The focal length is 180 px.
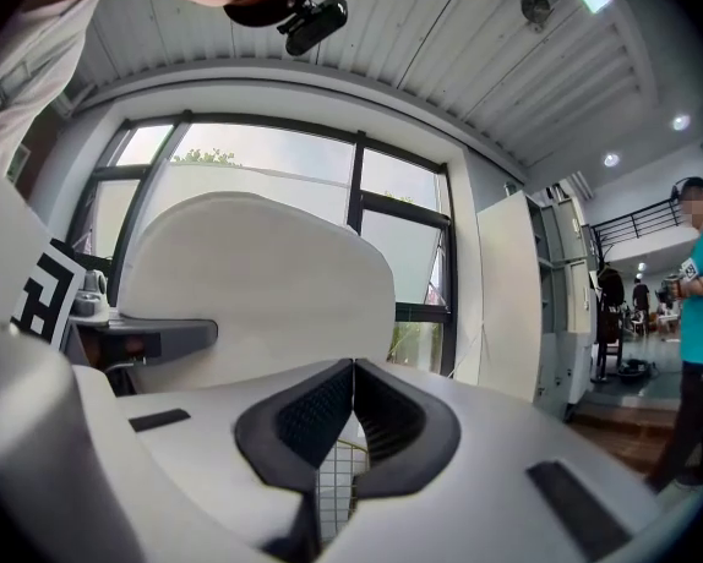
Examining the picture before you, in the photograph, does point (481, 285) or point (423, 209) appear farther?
point (423, 209)

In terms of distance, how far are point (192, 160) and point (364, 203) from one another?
1498 millimetres

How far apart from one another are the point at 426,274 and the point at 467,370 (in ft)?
2.804

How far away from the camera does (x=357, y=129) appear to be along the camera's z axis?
53.29 inches

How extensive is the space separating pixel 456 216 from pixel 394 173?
69.6 cm

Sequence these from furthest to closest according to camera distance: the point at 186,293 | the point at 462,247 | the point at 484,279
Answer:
the point at 462,247
the point at 484,279
the point at 186,293

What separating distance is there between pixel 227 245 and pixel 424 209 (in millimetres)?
1611

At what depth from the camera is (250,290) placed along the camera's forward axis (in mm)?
184

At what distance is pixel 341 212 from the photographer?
52.86 inches

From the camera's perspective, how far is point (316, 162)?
52.35 inches

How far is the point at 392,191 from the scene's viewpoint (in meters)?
1.530

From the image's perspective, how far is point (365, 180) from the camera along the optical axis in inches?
57.00

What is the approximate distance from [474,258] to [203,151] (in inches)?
93.97

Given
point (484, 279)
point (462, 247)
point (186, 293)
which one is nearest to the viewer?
point (186, 293)

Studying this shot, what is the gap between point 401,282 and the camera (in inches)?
59.43

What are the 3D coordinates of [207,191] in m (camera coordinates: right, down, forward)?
(-1.082, -0.663, 1.083)

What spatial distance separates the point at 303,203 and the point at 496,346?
166.0cm

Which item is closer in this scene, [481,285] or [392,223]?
[481,285]

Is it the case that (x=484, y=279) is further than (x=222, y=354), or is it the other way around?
(x=484, y=279)

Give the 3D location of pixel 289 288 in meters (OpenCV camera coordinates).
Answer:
(-0.071, 0.008, 0.206)

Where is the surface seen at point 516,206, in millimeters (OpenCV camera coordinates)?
(1074, -476, 906)

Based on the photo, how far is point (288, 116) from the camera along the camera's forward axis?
1.237m

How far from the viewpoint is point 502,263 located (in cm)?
101.3
